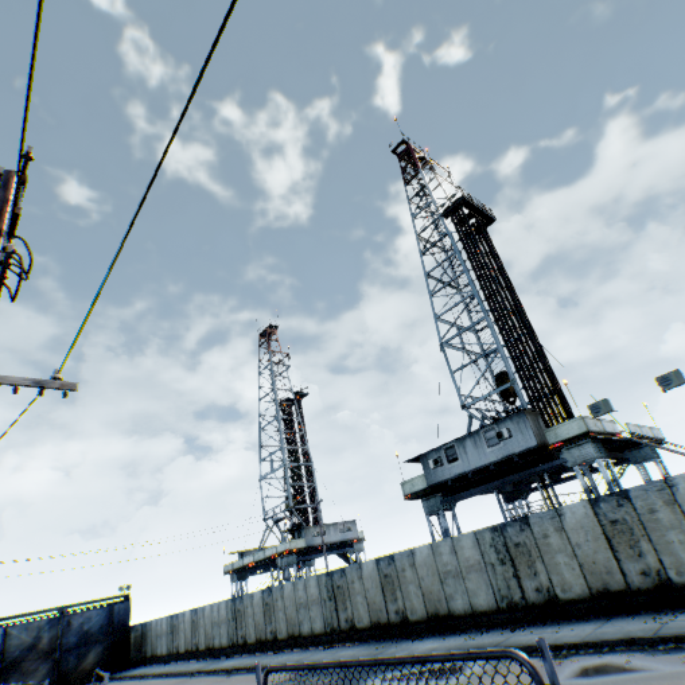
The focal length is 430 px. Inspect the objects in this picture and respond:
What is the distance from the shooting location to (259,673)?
5.11 metres

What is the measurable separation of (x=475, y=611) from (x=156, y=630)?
34.3 metres

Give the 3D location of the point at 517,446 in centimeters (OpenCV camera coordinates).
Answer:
(852, 504, 2040)

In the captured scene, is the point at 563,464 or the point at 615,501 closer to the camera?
the point at 615,501

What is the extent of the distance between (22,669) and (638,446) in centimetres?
4899

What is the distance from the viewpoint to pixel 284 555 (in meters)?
41.1

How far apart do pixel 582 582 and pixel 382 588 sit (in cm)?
963

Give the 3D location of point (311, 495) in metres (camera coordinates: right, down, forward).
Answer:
(-3.47, 18.22, 50.90)

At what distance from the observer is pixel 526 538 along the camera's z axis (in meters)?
15.9

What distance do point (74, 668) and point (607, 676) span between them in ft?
147

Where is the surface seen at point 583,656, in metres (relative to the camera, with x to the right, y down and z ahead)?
(6.29, 8.16, 10.84)

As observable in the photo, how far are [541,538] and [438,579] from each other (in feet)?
17.4

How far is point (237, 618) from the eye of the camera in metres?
29.5

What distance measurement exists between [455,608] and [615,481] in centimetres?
933

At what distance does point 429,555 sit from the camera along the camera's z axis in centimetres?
1896

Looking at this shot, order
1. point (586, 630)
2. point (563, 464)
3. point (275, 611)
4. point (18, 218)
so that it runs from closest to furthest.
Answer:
point (18, 218)
point (586, 630)
point (563, 464)
point (275, 611)

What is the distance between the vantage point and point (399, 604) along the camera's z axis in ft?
64.8

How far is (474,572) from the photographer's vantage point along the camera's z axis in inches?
678

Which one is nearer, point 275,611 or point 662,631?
point 662,631

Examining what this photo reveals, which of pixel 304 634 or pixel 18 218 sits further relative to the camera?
pixel 304 634

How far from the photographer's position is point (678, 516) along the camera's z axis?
41.3ft

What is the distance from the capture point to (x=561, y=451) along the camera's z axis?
2011cm

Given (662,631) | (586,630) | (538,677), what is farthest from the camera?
(586,630)
